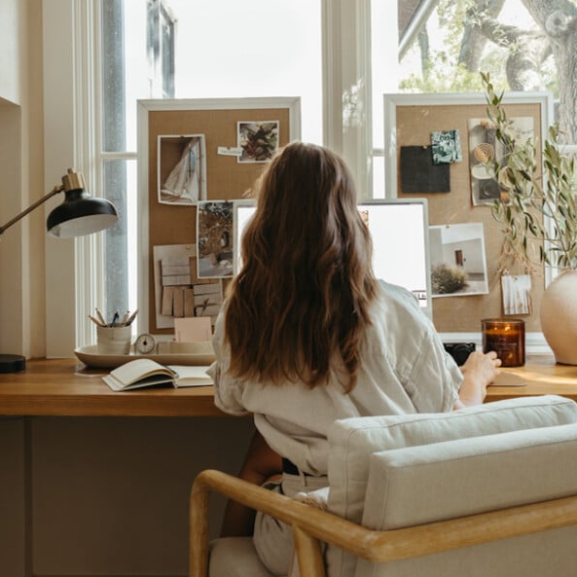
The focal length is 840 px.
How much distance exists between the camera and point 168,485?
2650mm

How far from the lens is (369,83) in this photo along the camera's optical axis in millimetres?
2682

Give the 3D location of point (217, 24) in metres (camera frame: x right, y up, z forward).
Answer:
(-0.23, 0.86, 2.74)

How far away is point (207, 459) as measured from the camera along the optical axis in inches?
104

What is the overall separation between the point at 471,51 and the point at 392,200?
0.63 metres

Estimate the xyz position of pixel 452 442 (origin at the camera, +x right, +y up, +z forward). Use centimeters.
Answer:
(24, -22, 122)

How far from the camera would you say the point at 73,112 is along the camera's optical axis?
2.64 metres

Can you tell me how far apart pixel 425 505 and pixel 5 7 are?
1970 millimetres

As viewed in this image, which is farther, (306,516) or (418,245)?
(418,245)

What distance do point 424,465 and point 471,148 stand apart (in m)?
1.69

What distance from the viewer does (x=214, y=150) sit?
2.64 m

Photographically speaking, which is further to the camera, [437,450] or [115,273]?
[115,273]

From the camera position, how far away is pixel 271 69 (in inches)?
108

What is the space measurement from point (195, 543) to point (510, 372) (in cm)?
104

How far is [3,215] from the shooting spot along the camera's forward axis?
2565 millimetres

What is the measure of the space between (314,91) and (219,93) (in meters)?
0.31

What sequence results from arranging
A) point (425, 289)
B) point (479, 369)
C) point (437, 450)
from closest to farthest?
point (437, 450) < point (479, 369) < point (425, 289)

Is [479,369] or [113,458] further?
[113,458]

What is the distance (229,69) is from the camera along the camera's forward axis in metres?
2.74

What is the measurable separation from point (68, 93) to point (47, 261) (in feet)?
1.73

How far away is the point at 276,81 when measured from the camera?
273cm

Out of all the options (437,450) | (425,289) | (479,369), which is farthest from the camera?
(425,289)

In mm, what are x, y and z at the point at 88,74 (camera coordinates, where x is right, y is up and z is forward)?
(-644, 688, 2695)
